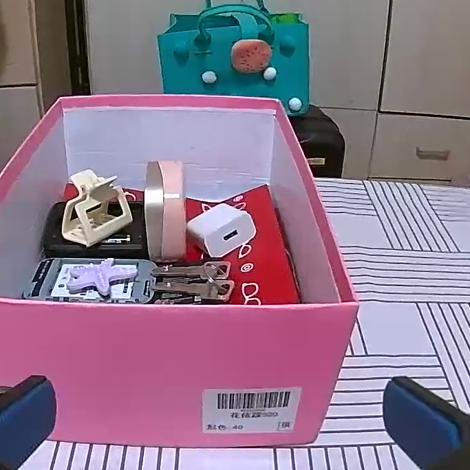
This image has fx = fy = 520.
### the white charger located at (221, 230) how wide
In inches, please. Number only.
1.9

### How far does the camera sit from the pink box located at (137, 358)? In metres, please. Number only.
0.237

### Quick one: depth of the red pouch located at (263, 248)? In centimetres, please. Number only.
40.0

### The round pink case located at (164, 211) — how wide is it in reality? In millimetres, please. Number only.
31

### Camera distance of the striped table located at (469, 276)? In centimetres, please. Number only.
42.9

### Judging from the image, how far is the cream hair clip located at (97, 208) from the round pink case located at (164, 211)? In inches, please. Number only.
2.9

